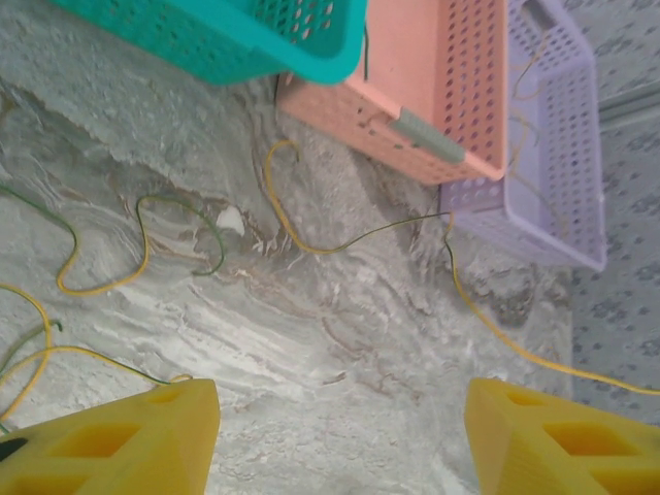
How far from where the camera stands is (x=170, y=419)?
71 millimetres

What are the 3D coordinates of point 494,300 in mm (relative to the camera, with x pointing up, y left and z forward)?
(-64, -193, 489)

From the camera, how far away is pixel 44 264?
0.685 ft

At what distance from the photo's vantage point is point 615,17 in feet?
1.86

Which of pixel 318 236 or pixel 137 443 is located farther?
pixel 318 236

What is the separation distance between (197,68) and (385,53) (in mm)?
217

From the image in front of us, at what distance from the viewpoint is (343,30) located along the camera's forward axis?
0.735 feet

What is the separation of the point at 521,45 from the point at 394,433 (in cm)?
55.8

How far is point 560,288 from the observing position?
2.020ft

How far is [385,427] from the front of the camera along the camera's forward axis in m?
0.35

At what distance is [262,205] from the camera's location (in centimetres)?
29.7

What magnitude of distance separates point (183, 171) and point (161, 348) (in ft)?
0.36

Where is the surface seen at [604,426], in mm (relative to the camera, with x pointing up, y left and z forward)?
(-30, -46, 68)

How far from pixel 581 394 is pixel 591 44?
0.55 meters

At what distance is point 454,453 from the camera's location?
0.41 metres

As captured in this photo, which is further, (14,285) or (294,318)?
(294,318)

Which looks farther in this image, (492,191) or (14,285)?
(492,191)
